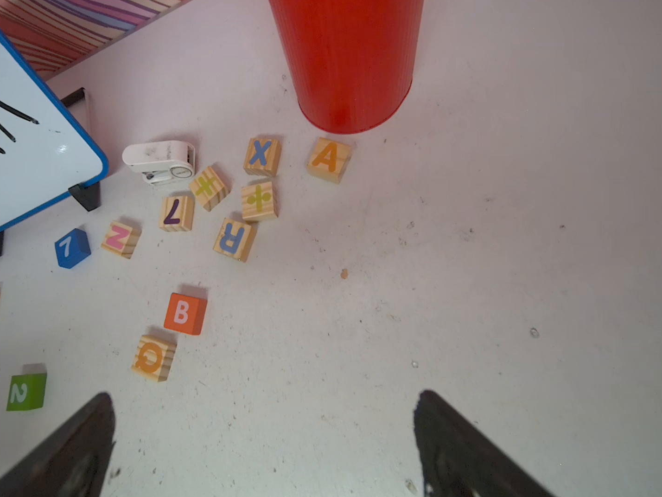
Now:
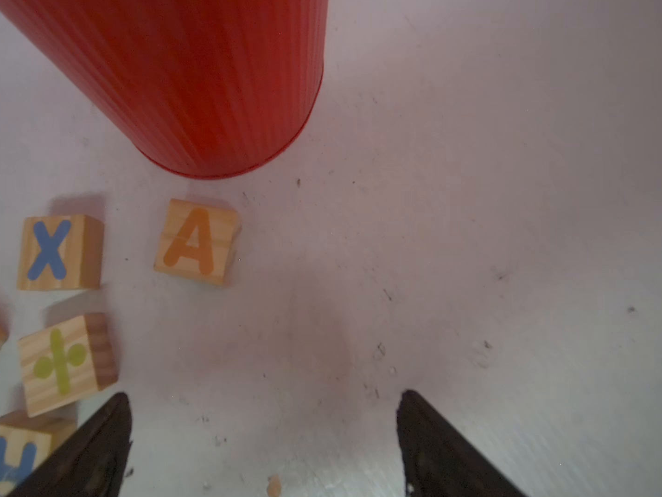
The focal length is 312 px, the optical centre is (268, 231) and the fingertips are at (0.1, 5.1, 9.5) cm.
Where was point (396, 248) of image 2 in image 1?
[431, 178]
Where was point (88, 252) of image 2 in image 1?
[275, 157]
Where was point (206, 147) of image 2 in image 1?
[340, 117]
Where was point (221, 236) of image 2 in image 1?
[341, 156]
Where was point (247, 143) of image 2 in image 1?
[362, 115]
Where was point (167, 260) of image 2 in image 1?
[313, 163]
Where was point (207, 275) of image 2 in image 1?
[332, 172]
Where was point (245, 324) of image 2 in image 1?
[344, 202]
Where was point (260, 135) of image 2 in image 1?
[370, 112]
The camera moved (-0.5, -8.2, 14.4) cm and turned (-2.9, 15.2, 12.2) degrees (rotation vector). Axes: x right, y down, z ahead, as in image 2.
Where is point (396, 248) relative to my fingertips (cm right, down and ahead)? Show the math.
Same point in image 1: (431, 178)
Lens distortion: small
Corrected for the turn = (431, 178) rotated by (2.9, -15.2, -12.2) degrees = (323, 145)
Disparity in y = 145 - 248 = -103 px
Pixels from centre = 145 - 231 = -86 px
Depth = (focal length * move down - pixels from centre * move ahead) / disparity = (312 * (-8.2) - (-86) * 14.4) / (-103) = (-2558.4 - (-1238.4)) / (-103) = -1320 / (-103) = 12.8 cm
Right of the camera = (x - centre x) * depth / focal length = (396 - 268) * 12.8 / 312 = 5.3 cm
Down from the camera = (y - centre y) * depth / focal length = (248 - 231) * 12.8 / 312 = 0.7 cm
From the fingertips = (right, down, depth) - fingertips = (5.3, 0.7, 12.8) - (0.1, 5.1, 9.5) = (5.2, -4.4, 3.3) cm
Between the fingers? no
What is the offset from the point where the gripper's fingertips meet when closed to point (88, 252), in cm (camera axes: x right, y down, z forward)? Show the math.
Same point in image 1: (275, 157)
Lens distortion: small, but non-square pixels can throw off triangulation
Estimated depth: about 14.2 cm
Right of the camera = (x - centre x) * depth / focal length = (88 - 268) * 14.2 / 312 = -8.2 cm
Down from the camera = (y - centre y) * depth / focal length = (252 - 231) * 14.2 / 312 = 1.0 cm
From the fingertips = (right, down, depth) - fingertips = (-8.2, 1.0, 14.2) - (0.1, 5.1, 9.5) = (-8.3, -4.1, 4.7) cm
Between the fingers? no
